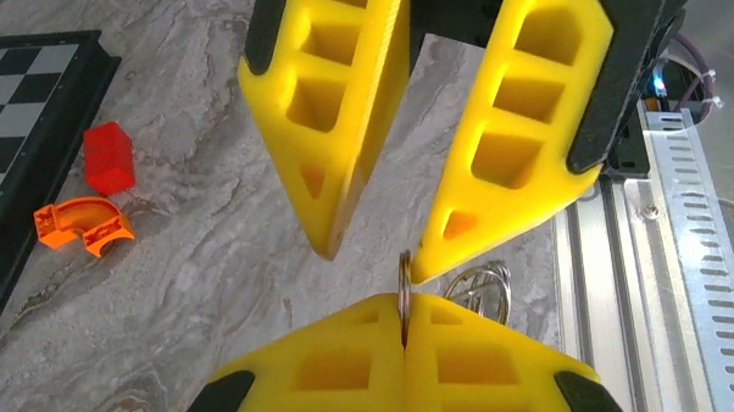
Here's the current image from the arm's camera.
The gap between the jaw tips and the red block is about 16.8 in.
